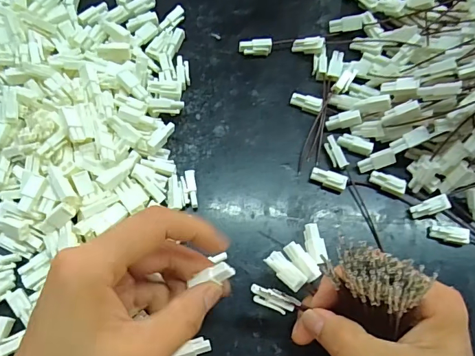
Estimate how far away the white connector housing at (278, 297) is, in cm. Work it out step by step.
Opposite edges: (251, 285), (299, 306)
True size ≈ 2.9 cm
Apparent size = √((299 - 251)² + (306 - 285)²) = 52 px
Focal length ≈ 420 px
Distance from the camera = focal length · true size / apparent size = 420 · 2.9 / 52 = 23.4 cm
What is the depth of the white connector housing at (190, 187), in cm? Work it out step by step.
Opposite edges: (189, 170), (193, 209)
True size ≈ 2.7 cm
Apparent size = √((193 - 189)² + (209 - 170)²) = 39 px
Distance from the camera = focal length · true size / apparent size = 420 · 2.7 / 39 = 29.1 cm
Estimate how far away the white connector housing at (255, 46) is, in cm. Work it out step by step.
Opposite edges: (238, 47), (272, 47)
True size ≈ 2.7 cm
Apparent size = 272 - 238 = 34 px
Distance from the camera = focal length · true size / apparent size = 420 · 2.7 / 34 = 33.4 cm
